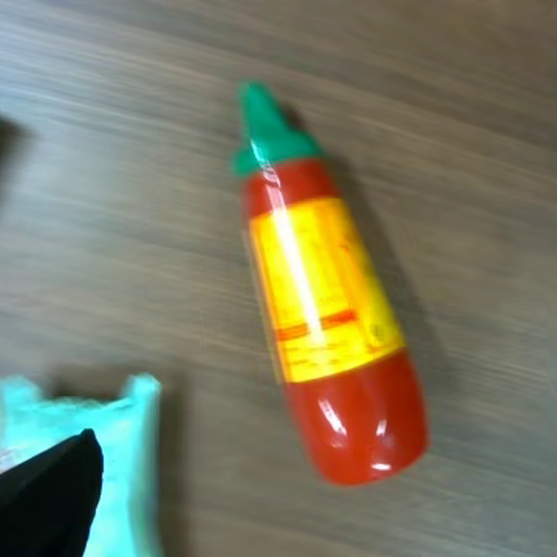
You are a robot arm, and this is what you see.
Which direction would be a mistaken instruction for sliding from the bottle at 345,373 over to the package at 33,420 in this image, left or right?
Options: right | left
right
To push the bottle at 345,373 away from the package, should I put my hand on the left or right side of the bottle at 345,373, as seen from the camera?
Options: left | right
left
